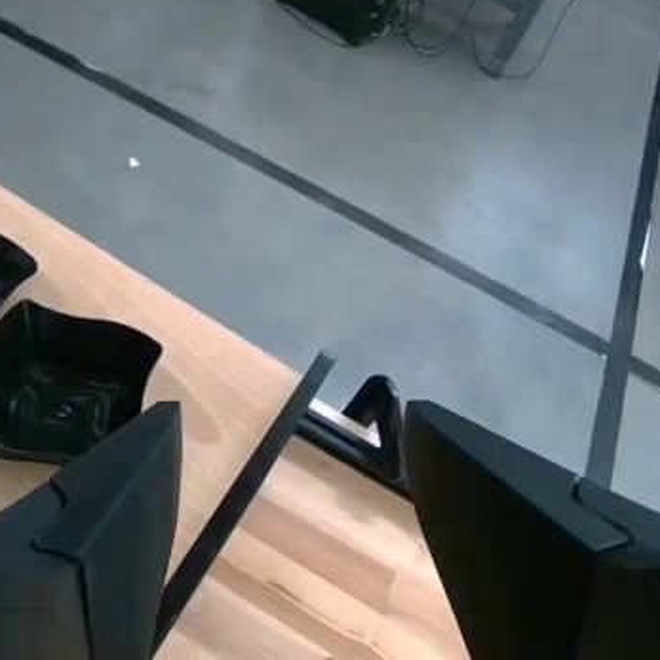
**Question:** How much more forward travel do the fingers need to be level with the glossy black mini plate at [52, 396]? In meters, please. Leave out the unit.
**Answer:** 0.209

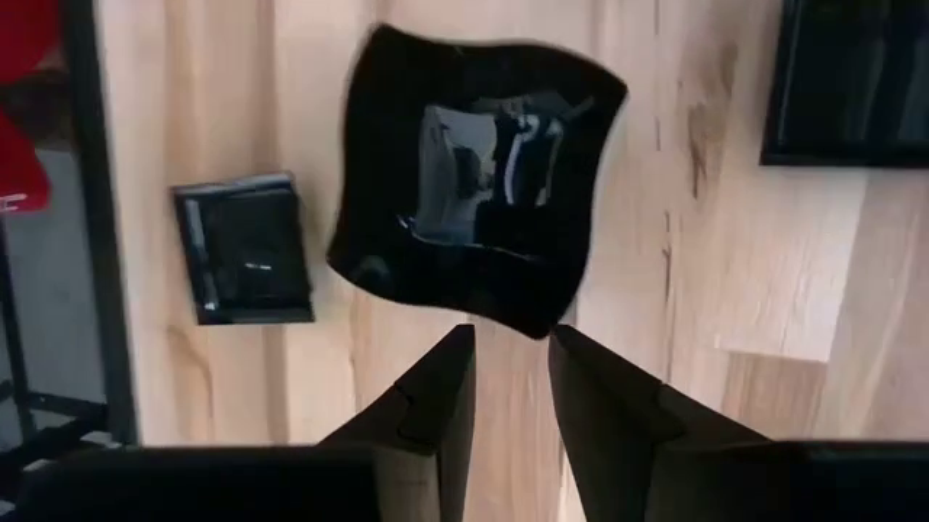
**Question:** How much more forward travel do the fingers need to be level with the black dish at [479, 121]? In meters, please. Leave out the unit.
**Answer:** 0.064

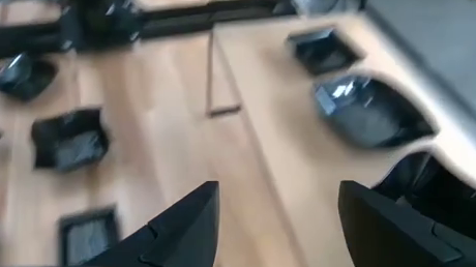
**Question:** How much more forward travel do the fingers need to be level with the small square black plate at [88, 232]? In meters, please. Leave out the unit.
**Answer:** 0.210

